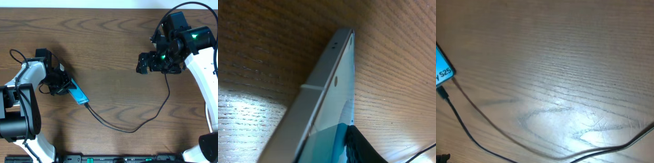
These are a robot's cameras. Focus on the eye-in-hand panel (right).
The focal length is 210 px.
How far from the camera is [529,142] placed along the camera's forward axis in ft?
1.205

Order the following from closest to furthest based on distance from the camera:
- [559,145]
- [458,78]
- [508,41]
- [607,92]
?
[607,92] → [508,41] → [559,145] → [458,78]

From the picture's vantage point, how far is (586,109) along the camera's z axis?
315 mm

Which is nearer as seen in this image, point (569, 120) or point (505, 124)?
point (569, 120)

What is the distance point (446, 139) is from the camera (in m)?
0.432

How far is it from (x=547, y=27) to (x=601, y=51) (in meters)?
0.080

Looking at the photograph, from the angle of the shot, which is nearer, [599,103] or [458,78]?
[599,103]

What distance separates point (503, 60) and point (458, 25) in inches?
3.66

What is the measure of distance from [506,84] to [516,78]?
0.021 metres

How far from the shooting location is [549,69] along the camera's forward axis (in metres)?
0.315

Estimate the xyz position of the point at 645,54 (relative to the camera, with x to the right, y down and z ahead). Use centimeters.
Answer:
(12.6, -3.4, 26.8)

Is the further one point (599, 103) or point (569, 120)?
point (569, 120)

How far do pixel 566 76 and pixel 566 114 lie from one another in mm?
63

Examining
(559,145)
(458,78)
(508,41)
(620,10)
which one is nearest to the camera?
(620,10)

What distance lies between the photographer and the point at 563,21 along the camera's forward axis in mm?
288

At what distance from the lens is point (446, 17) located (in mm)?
343

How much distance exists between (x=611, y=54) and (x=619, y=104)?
0.238 feet

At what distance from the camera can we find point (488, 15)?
0.319 meters

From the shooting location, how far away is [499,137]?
1.265ft

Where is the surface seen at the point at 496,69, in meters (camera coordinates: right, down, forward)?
(-0.077, -0.020, 0.342)

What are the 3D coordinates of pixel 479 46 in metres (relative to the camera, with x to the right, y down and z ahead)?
(-0.104, -0.056, 0.340)

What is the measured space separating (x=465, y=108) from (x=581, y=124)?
0.693ft

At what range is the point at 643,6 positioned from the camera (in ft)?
0.829
